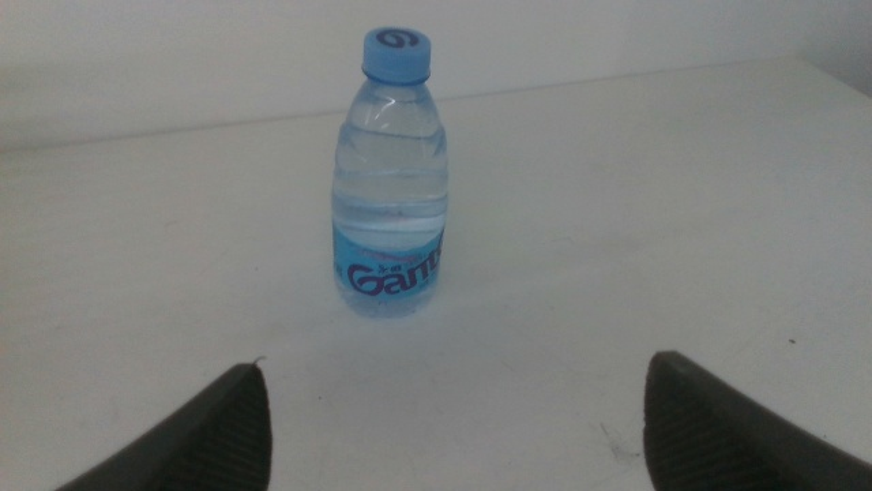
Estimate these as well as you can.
Could you tell me whether the bottle would fit into a gap 10 centimeters wide? (yes/no)
yes
